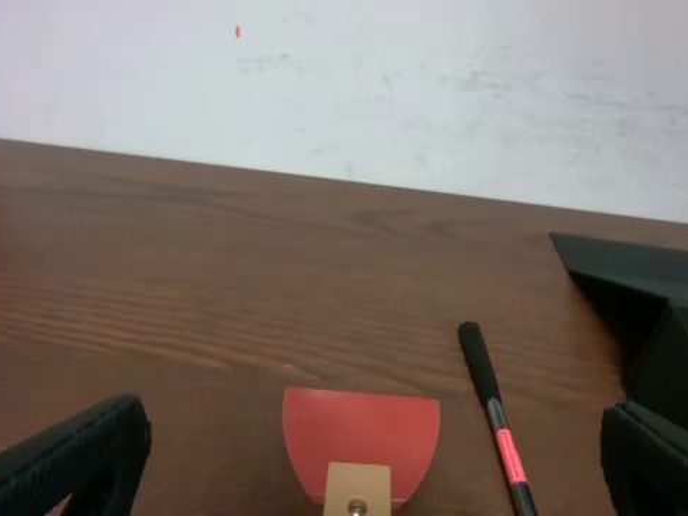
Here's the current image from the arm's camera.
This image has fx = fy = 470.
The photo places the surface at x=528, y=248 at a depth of fifty centimetres.
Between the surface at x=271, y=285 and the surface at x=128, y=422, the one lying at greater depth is the surface at x=271, y=285.
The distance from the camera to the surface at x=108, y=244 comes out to forty-six centimetres.
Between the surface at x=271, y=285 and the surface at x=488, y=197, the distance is thirty-three centimetres.
